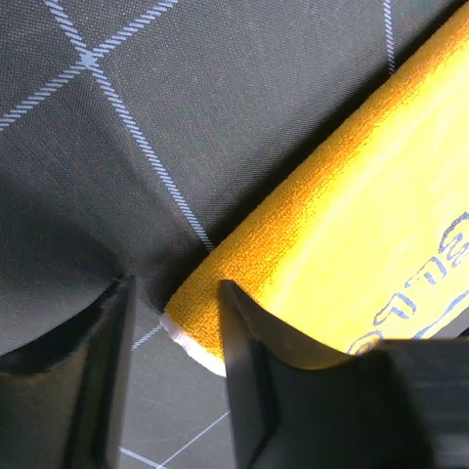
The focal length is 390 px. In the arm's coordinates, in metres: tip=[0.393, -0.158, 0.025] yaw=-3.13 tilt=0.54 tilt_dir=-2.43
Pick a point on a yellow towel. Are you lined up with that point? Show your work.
Yellow towel: at (371, 246)
Spot straight below the gripper: (164, 267)
Error right in the picture ≈ 0.114 m
Error up in the picture ≈ -0.015 m (as if seen from straight overhead; perspective puts the point's pixel above the landing spot)
Picture right, in the arm's axes = (cos(yaw), sin(yaw)) = (cos(-3.13), sin(-3.13)) = (-1.000, -0.012)
Picture up, in the arm's axes = (-sin(yaw), cos(yaw)) = (0.012, -1.000)
Move = error right * picture right + error up * picture up = 0.114 * (-1.000, -0.012) + (-0.015) * (0.012, -1.000) = (-0.114, 0.014) m
New position = tip + move = (0.393, -0.158) + (-0.114, 0.014) = (0.279, -0.144) m
Distance to move = sqrt((-0.114)^2 + 0.014^2) = 0.115 m
Lined up (within 0.02 m)? 0.115 >= 0.02, so no
